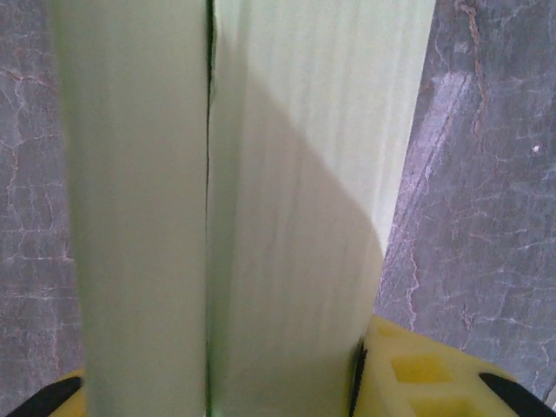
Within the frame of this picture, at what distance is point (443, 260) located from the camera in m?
0.182

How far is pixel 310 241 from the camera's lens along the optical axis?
0.062m

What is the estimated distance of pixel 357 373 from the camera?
2.84 inches

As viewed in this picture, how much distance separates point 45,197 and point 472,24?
0.721ft

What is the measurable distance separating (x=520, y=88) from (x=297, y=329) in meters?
0.174

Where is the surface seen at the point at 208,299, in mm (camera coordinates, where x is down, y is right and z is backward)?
(16, -12, -62)

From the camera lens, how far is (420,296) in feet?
0.609

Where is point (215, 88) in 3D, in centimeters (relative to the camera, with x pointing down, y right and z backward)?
(-1.9, -0.9, -5.3)

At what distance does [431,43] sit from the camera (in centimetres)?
16.0

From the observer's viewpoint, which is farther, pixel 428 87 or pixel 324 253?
pixel 428 87

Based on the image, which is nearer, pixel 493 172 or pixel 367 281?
pixel 367 281

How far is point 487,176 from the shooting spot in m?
0.174

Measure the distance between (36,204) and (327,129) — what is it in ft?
0.544

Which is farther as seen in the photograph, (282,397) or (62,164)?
(62,164)

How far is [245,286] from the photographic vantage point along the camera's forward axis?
0.061 metres

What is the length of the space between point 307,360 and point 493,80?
0.167 meters

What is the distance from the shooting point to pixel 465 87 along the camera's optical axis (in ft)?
0.539

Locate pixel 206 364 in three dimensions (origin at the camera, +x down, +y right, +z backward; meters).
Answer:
(0.030, -0.013, -0.065)

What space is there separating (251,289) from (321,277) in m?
0.013

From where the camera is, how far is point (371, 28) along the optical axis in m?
0.055

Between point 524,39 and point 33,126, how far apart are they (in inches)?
9.27
